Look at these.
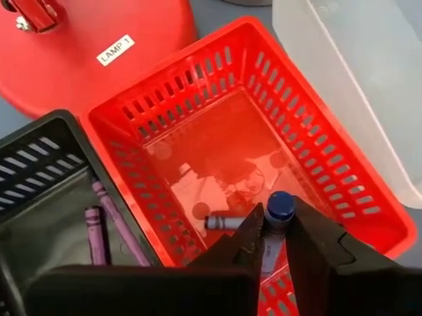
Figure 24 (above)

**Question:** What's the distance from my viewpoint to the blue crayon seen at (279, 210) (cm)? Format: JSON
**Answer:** {"answer_cm": 8.7}

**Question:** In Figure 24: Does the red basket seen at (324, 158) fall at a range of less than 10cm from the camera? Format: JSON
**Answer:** {"answer": false}

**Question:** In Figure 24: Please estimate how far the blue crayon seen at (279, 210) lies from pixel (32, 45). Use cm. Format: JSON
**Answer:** {"answer_cm": 19.5}

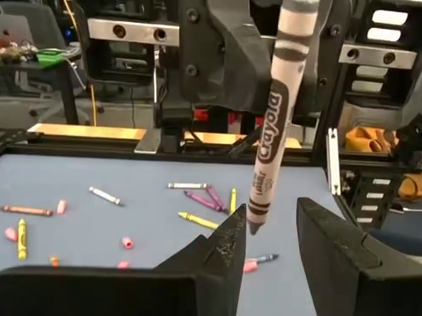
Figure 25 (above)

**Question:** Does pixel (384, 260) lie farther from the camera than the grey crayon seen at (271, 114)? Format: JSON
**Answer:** {"answer": false}

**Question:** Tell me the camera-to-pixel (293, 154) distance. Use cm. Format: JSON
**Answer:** {"answer_cm": 71.8}

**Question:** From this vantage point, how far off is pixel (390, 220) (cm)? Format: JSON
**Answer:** {"answer_cm": 101.0}

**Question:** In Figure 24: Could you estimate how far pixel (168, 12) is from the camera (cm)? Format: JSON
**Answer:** {"answer_cm": 19.6}

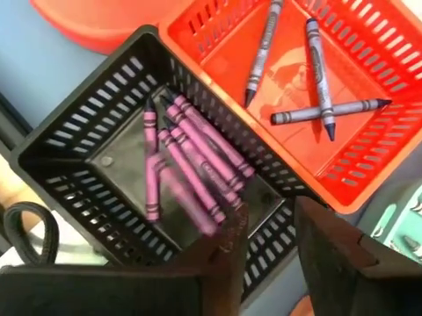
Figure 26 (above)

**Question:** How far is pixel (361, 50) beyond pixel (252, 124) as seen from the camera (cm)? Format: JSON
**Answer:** {"answer_cm": 4.5}

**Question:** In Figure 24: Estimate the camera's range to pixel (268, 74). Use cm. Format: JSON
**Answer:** {"answer_cm": 17.3}

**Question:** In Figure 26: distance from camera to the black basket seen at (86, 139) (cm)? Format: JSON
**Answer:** {"answer_cm": 20.5}

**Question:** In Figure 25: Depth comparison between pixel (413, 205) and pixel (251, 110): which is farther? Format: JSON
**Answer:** {"answer": "pixel (413, 205)"}

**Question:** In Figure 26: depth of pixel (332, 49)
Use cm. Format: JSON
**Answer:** {"answer_cm": 21.3}

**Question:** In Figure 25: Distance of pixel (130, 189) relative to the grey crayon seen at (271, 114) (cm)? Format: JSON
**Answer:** {"answer_cm": 53.8}

